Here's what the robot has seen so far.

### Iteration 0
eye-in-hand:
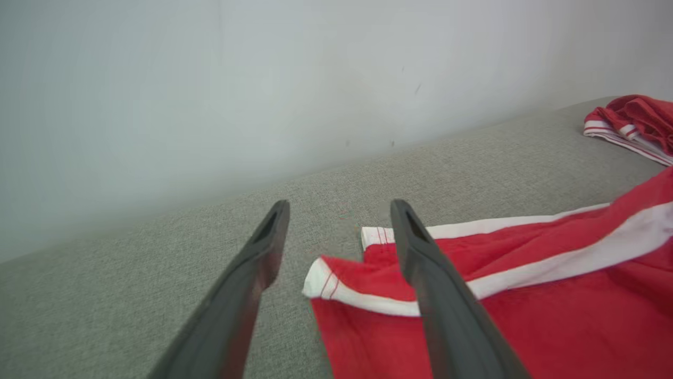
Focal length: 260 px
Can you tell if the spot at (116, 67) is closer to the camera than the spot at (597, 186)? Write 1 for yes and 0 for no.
1
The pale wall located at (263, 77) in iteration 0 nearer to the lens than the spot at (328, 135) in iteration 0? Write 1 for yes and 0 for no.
1

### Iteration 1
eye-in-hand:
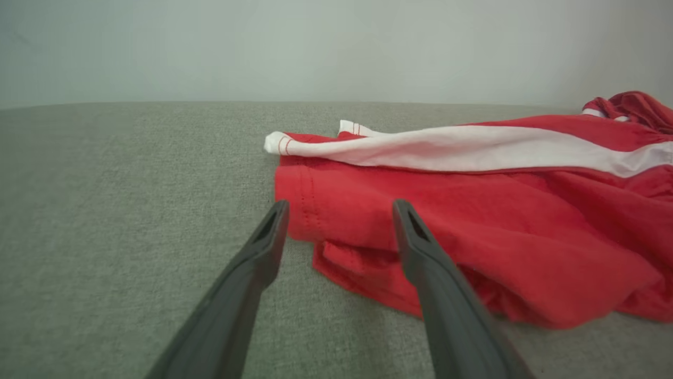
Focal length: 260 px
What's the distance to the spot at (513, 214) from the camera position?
13.6 cm
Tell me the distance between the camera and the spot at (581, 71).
46.6 cm
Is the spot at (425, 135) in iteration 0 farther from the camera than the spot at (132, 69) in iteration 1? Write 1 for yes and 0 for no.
1

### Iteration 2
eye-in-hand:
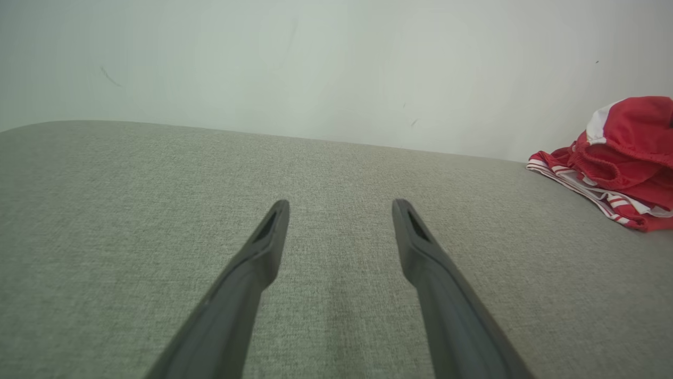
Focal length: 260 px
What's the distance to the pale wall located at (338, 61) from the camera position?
43.0 cm
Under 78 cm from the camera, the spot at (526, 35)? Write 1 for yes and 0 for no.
1

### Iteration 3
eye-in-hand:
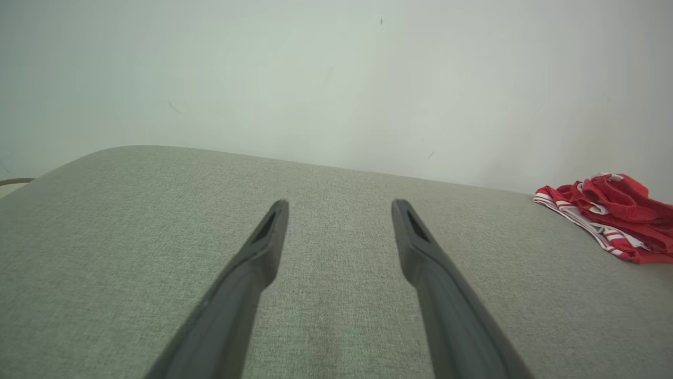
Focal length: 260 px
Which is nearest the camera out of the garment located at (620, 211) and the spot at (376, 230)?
the spot at (376, 230)
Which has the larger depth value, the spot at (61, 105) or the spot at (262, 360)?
the spot at (61, 105)
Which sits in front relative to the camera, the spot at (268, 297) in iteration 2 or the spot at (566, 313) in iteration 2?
the spot at (268, 297) in iteration 2
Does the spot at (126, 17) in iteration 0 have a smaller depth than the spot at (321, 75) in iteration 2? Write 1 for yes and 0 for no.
1

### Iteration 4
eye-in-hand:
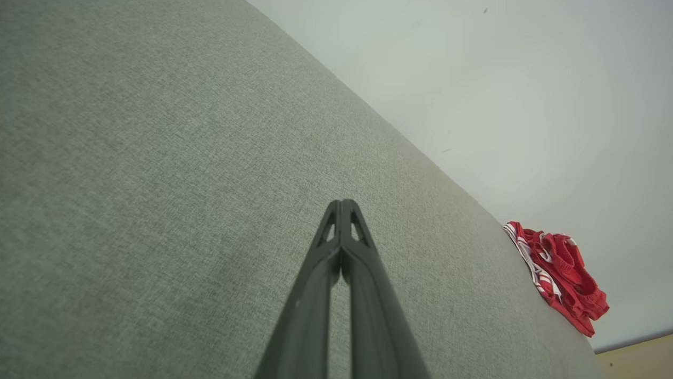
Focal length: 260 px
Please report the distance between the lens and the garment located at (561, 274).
41.7 cm
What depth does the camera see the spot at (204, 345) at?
11.8 cm
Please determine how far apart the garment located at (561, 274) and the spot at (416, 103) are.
40.6 cm
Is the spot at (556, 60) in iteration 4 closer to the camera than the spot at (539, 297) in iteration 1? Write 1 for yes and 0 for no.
0
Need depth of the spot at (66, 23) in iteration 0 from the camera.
18.6 cm
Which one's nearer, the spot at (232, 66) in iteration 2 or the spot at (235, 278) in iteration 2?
the spot at (235, 278) in iteration 2
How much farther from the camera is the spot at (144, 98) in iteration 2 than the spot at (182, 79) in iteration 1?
8.2 cm
